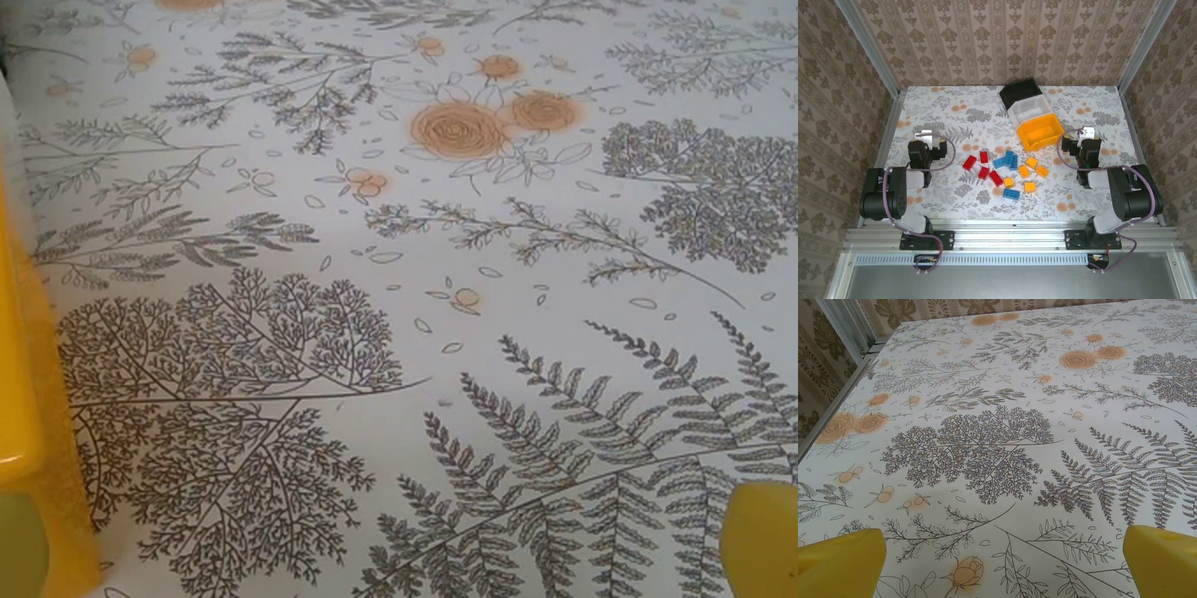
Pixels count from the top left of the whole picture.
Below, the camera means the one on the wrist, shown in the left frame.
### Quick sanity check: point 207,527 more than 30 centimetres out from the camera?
Nope.

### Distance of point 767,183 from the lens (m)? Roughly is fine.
0.28 metres.

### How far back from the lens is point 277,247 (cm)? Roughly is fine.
24 centimetres.

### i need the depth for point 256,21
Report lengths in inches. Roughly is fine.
14 inches.

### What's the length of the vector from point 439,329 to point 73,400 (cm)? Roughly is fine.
11 centimetres.

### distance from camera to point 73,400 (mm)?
198 millimetres.

